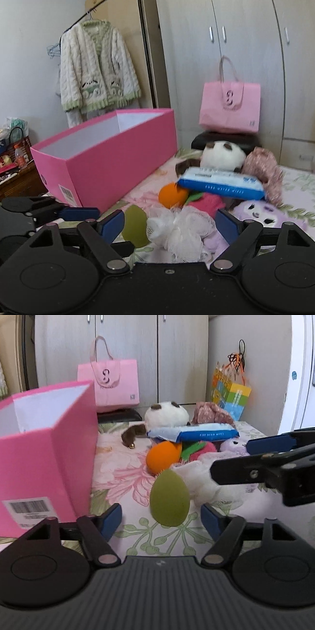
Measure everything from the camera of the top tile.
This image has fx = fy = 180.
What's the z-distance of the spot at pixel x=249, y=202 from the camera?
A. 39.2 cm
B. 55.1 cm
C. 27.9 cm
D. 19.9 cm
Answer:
D
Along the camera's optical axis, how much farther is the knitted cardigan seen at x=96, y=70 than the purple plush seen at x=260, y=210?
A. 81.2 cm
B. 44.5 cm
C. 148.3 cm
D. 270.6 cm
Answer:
A
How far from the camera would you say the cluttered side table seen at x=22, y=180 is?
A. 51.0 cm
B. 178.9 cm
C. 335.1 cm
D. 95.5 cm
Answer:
D
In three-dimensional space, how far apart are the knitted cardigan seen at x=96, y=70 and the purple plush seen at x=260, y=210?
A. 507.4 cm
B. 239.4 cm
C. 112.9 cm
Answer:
C
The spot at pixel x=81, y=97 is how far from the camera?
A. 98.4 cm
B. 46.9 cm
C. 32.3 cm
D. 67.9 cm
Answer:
A
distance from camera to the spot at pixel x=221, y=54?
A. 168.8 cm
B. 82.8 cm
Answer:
B
